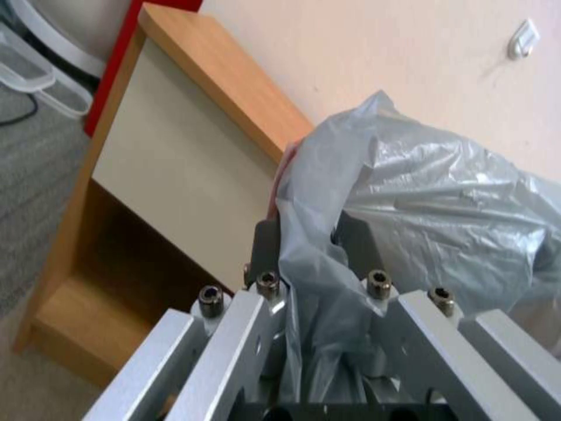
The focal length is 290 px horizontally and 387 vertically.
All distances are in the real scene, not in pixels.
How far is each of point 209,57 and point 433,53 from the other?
51.8cm

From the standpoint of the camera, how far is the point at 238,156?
31.9cm

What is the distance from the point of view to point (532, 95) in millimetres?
645

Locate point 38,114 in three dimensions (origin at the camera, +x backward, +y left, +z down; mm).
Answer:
(-720, 616, -183)

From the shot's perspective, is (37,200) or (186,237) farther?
(37,200)

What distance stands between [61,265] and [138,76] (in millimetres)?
260

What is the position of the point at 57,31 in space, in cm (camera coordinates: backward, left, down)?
(-81.2, 64.0, -38.7)

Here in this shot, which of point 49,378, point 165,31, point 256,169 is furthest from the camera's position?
point 49,378

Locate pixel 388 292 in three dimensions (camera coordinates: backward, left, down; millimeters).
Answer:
(-91, -35, 20)

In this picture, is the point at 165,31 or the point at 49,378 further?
the point at 49,378

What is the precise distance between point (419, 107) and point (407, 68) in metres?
0.08

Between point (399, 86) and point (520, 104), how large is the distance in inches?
11.49

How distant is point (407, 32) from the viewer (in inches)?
23.55

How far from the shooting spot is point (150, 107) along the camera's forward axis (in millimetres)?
302

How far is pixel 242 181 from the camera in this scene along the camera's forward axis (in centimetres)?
32.9

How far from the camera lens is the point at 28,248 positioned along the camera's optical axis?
52.2 centimetres

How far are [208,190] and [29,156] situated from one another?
1.872ft

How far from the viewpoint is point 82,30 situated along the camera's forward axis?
82.0cm

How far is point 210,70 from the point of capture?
29.1cm

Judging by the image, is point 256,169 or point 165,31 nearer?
point 165,31

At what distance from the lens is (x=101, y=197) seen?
41.6 cm

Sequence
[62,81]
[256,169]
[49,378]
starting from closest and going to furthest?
[256,169], [49,378], [62,81]

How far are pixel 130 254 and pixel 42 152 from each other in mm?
318
